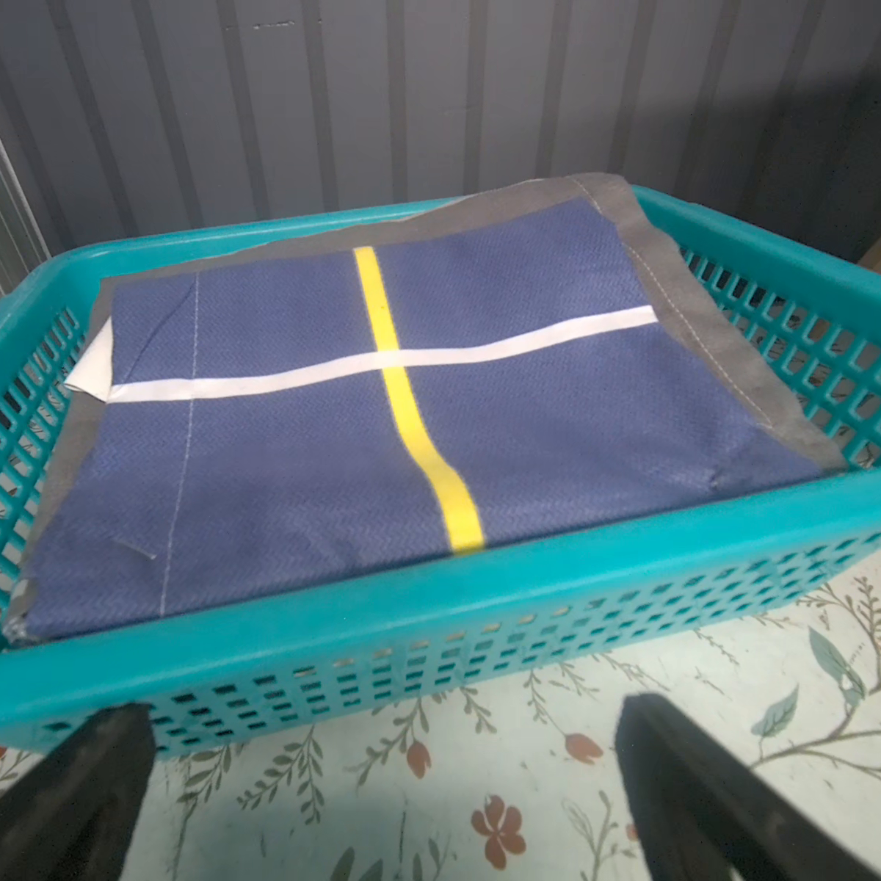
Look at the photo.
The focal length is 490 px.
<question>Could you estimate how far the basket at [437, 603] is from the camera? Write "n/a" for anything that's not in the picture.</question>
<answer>It's about 102mm away.</answer>
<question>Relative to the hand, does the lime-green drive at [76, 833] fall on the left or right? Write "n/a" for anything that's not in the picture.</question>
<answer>n/a</answer>
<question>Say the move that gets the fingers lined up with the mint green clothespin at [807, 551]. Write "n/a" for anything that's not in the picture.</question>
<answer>n/a</answer>
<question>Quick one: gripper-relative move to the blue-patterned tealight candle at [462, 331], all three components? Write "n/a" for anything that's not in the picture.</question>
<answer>n/a</answer>
